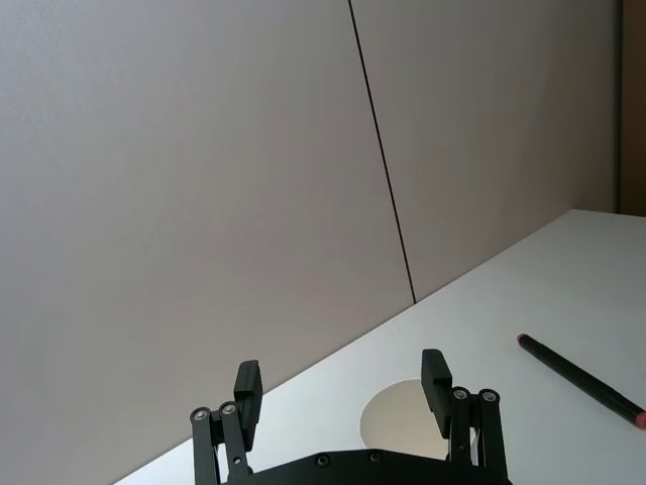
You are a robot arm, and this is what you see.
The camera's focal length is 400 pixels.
estimated depth of the spot at pixel 431,218: 0.61 meters
the spot at pixel 512,316 ↔ the spot at pixel 248,14 distance: 0.50 meters
range offset the spot at pixel 574,192 behind the spot at pixel 141,368: 0.35 meters
depth at the spot at pixel 558,356: 0.44 meters
viewer distance to the spot at pixel 512,316: 0.55 meters
the spot at pixel 248,14 distance from lens: 0.42 meters
the spot at pixel 292,142 depth estimate: 0.48 meters
